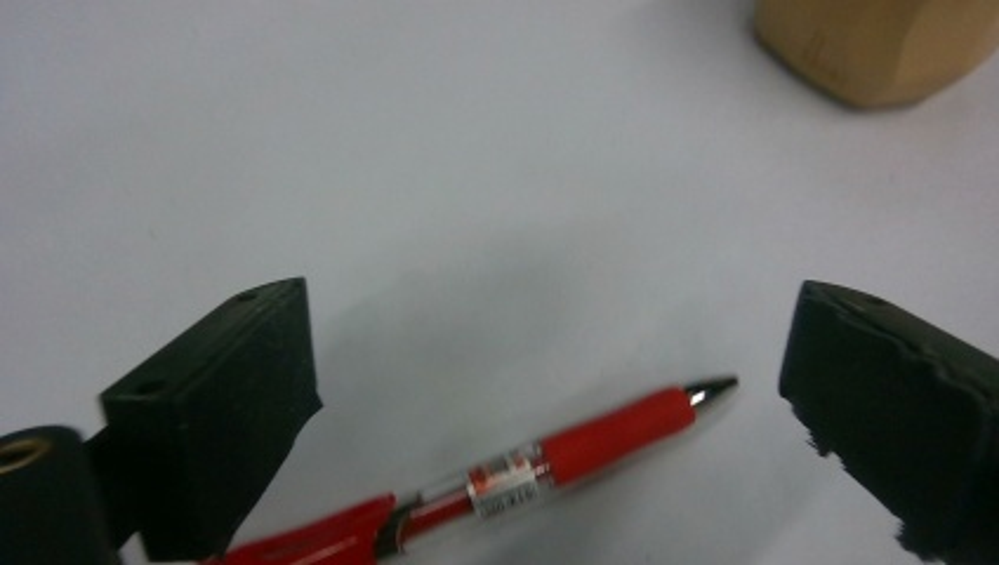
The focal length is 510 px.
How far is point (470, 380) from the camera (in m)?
0.14
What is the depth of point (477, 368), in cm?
14.3
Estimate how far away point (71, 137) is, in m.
0.19
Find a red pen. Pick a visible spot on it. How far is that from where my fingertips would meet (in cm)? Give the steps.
Where the fingertips would meet: at (543, 317), depth ≈ 11.4 cm
Red pen: at (366, 535), depth ≈ 11.6 cm
Forward = object depth - fingertip depth = 11.6 - 11.4 = 0.2 cm
Right of the fingertips ≈ -4.0 cm
Down from the fingertips ≈ 5.0 cm
Total distance = √(forward² + right² + down²) = √(0.2² + (-4.0)² + 5.0²) = 6.4 cm
